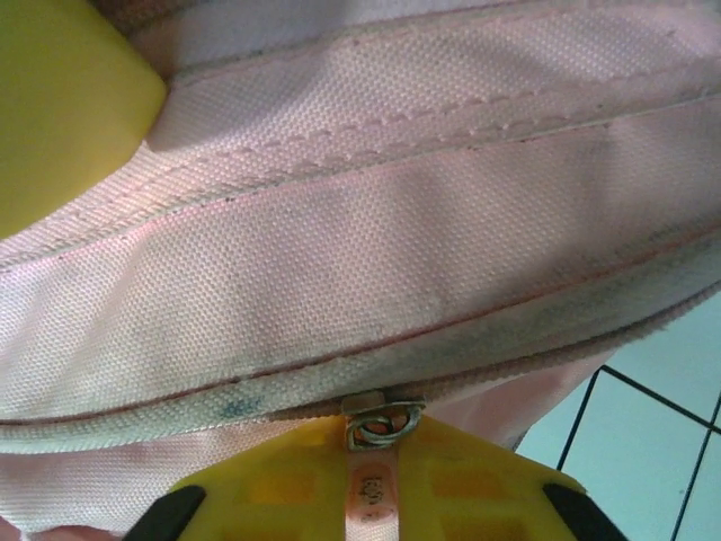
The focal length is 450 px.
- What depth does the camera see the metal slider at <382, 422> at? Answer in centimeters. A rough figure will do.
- That's 7 cm.
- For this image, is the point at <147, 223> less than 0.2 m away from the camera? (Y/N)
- Y.
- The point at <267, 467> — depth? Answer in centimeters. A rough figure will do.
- That's 7 cm.
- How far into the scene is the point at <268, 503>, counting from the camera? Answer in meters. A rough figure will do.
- Close to 0.06 m.
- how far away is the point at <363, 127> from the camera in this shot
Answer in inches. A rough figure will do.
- I'd estimate 3 in.
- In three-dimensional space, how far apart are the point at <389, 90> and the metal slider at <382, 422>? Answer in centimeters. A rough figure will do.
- approx 5 cm
